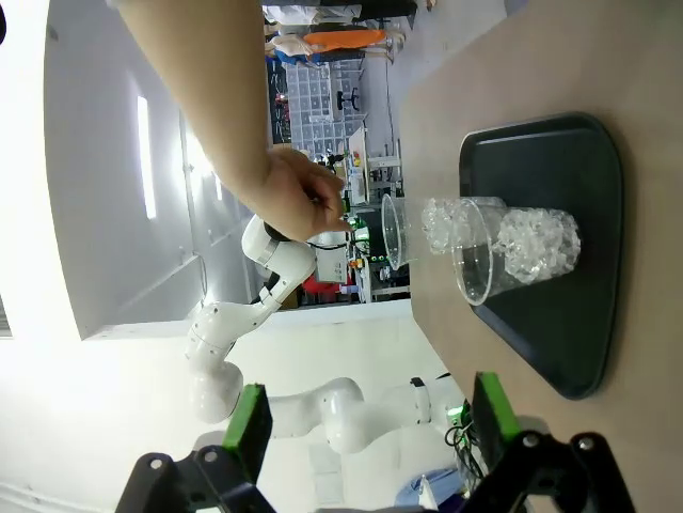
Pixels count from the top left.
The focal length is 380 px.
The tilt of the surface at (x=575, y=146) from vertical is 89 degrees.
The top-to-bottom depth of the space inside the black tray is 0.6 inches.
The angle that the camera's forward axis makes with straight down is 86 degrees.
